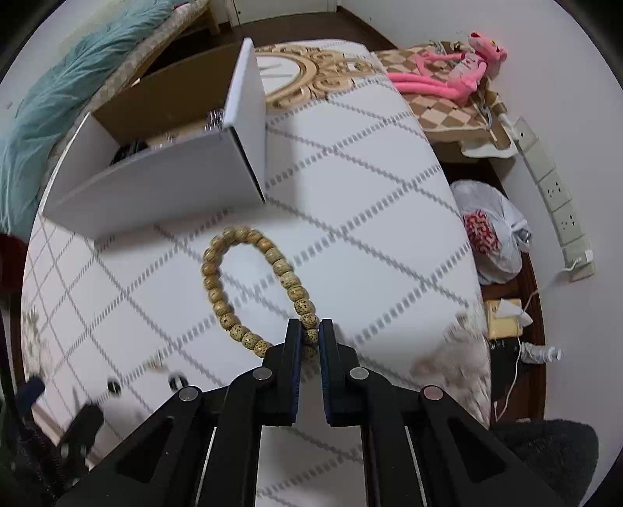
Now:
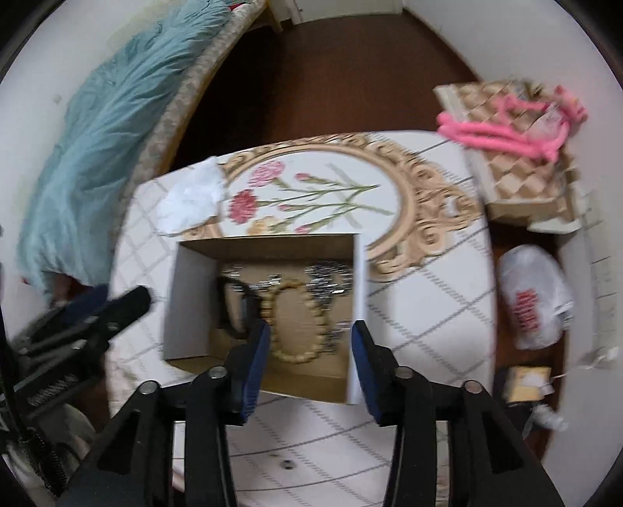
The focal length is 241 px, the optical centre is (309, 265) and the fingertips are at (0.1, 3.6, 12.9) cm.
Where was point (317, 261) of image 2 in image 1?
[216, 110]
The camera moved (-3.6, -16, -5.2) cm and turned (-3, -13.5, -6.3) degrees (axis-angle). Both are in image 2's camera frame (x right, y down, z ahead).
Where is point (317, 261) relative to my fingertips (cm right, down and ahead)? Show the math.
In image 1: (216, 110)
Lens distortion: too large to triangulate
Estimated depth: about 23.8 cm
Right of the camera = (x - centre x) * depth / focal length = (317 - 309) * 23.8 / 241 = 0.8 cm
Down from the camera = (y - centre y) * depth / focal length = (261 - 265) * 23.8 / 241 = -0.4 cm
Offset = (right, down, depth) - fingertips = (0.8, -0.4, 23.8) - (0.1, 3.6, 12.9) = (0.7, -4.0, 10.9) cm
If I closed now, would that point be between the fingertips? no
